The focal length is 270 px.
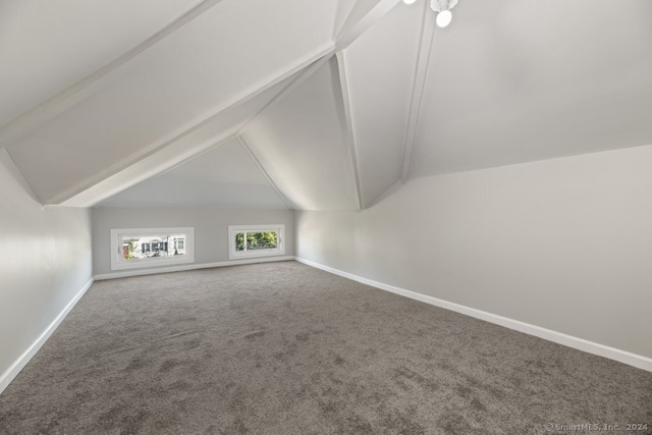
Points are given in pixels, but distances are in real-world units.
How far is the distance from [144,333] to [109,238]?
9.95ft

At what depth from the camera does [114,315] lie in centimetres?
304

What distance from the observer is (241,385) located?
175 centimetres

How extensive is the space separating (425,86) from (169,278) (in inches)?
192

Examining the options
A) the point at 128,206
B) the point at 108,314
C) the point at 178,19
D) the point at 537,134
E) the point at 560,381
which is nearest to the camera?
the point at 178,19

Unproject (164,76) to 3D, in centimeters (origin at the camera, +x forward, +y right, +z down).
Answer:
(146, -88, -76)

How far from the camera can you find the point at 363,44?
1.91m

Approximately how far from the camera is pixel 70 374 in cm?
189

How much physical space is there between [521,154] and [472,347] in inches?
67.9

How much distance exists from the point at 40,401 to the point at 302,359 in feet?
5.21

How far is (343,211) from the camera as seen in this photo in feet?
15.5

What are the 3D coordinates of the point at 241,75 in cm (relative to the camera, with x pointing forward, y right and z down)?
(171, -53, -90)

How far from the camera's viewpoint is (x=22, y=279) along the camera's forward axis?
78.2 inches

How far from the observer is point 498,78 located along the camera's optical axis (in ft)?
6.36

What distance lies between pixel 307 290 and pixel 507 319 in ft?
7.96

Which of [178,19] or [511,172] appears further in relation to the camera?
[511,172]

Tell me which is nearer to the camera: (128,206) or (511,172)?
(511,172)

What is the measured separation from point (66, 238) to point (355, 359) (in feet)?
11.1

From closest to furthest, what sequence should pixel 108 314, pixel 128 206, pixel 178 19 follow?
1. pixel 178 19
2. pixel 108 314
3. pixel 128 206

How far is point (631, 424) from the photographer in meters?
1.41

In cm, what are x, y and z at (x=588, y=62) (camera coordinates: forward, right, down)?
(161, 158, -93)

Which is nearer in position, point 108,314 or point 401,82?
point 401,82

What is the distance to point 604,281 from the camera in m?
2.04
